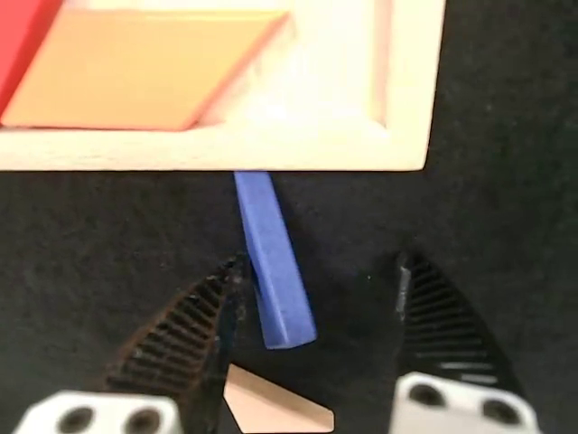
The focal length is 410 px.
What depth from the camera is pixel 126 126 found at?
0.10 metres

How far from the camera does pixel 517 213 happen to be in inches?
4.21

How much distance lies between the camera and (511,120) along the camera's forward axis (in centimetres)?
9.6

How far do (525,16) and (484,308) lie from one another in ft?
0.26

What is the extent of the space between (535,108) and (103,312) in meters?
0.14

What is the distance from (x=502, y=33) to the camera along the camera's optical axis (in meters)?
0.09

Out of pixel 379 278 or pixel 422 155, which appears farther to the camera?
pixel 379 278

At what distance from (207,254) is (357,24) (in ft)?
0.25

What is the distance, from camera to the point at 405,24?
0.09m

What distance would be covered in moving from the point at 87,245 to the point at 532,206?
0.418 ft

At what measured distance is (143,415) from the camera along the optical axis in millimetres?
74

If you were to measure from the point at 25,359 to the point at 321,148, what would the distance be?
0.475 ft

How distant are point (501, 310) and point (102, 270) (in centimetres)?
12.4

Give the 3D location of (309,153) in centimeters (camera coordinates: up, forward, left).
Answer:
(1.4, 10.1, -0.6)

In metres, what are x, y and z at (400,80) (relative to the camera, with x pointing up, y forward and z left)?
(0.029, 0.090, -0.026)

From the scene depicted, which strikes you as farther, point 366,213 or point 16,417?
point 16,417

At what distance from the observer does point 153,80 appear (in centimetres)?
9.5

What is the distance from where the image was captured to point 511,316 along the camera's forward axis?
0.404 feet

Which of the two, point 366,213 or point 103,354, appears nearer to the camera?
point 366,213

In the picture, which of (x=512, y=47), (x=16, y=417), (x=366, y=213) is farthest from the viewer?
(x=16, y=417)

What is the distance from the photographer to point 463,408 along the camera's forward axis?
75 millimetres

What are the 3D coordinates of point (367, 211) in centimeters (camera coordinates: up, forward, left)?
(0.0, 11.1, -2.3)

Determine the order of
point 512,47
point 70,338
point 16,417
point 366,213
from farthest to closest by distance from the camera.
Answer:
point 16,417 > point 70,338 > point 366,213 > point 512,47
